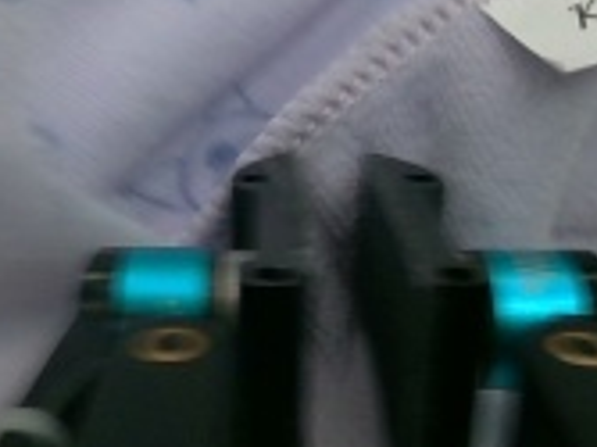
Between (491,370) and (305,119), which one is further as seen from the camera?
(305,119)

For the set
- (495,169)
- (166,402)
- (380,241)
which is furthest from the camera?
(495,169)

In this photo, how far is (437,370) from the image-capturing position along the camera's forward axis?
0.08 metres

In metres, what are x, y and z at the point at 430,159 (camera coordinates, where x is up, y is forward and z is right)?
(0.009, 0.112, 0.019)

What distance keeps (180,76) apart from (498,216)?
49 millimetres

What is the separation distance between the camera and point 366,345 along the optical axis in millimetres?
96

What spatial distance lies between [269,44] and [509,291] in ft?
0.18

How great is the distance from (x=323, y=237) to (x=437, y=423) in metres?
0.03

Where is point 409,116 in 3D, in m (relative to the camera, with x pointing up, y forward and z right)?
(0.016, 0.114, 0.016)

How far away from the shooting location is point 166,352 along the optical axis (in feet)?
0.24

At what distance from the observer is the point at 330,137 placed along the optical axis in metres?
0.11

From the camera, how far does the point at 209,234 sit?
0.326ft

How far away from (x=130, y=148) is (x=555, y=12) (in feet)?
0.23

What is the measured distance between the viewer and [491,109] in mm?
115

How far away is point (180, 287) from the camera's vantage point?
3.26 inches

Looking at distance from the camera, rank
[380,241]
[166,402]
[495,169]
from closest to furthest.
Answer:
[166,402], [380,241], [495,169]

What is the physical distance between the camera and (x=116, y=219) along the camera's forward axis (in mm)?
96

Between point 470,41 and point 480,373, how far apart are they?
0.06 metres

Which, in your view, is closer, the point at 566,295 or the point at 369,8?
the point at 566,295

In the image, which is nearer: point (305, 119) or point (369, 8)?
point (305, 119)

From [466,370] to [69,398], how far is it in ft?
0.13

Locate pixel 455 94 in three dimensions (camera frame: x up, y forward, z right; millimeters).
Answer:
(19, 116, 23)

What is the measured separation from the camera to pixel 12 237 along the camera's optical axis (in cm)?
9.1
